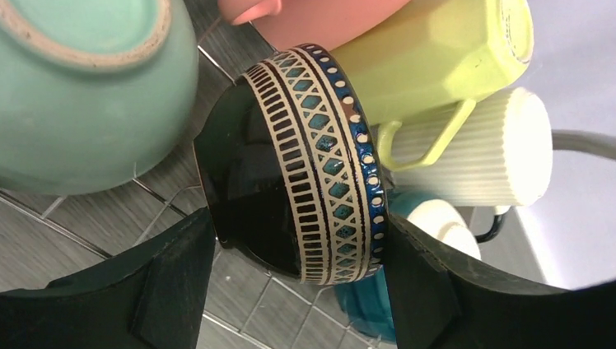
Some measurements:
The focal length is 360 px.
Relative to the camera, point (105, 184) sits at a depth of 0.15m.
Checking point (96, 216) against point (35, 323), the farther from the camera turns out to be point (96, 216).
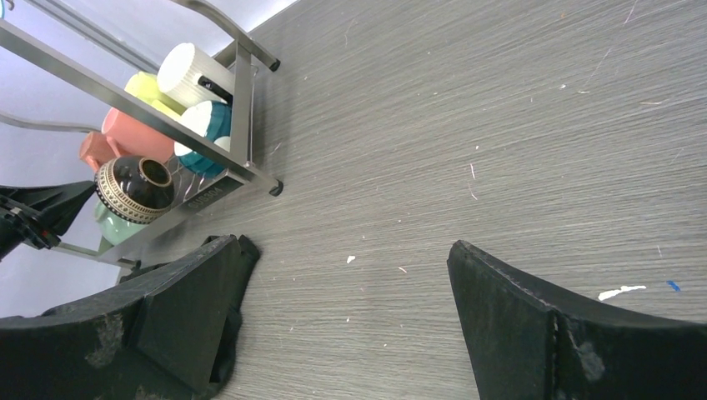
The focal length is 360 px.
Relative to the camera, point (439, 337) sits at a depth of 0.30m.
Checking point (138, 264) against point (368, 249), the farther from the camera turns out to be point (138, 264).
